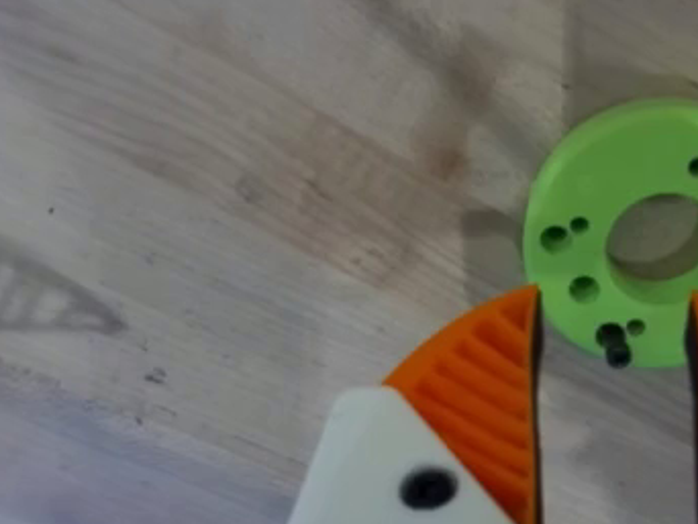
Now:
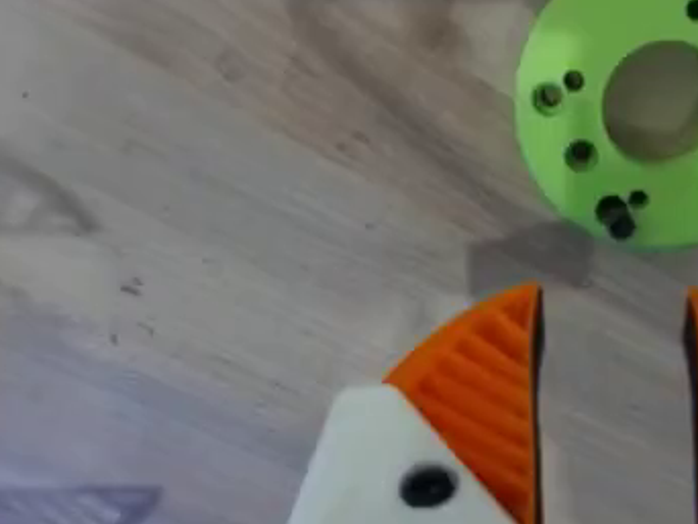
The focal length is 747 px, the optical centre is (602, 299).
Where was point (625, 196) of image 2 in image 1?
[623, 324]
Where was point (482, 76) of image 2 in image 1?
[492, 203]
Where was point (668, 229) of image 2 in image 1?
[662, 352]
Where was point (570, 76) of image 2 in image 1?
[576, 221]
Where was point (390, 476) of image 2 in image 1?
on the gripper
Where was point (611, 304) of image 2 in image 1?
[605, 400]
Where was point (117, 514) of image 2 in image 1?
out of view
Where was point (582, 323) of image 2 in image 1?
[578, 415]
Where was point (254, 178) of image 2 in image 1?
[272, 287]
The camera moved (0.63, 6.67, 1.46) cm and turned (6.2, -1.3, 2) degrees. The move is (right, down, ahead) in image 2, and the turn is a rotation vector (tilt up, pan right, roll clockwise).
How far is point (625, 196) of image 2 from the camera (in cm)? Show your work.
Same point in image 1: (623, 324)
Lens distortion: small
With the camera's turn undone = (623, 324) rotated by (-6.2, 1.3, -2) degrees = (643, 405)
Shift in y = 405 - 196 = 209 px
Pixels from centre = 405 - 299 = 106 px
Depth = (focal length * move down - pixels from centre * move ahead) / shift = (747 * 6.67 - 106 * 1.46) / 209 = (4982.49 - 154.76) / 209 = 4827.73 / 209 = 23.1 cm
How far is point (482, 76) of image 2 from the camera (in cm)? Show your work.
Same point in image 1: (492, 203)
Lens distortion: small
With the camera's turn undone = (492, 203) rotated by (-6.2, 1.3, -2) degrees = (508, 288)
Shift in y = 288 - 76 = 212 px
Pixels from centre = 288 - 299 = -11 px
Depth = (focal length * move down - pixels from centre * move ahead) / shift = (747 * 6.67 - (-11) * 1.46) / 212 = (4982.49 - (-16.06)) / 212 = 4998.55 / 212 = 23.6 cm
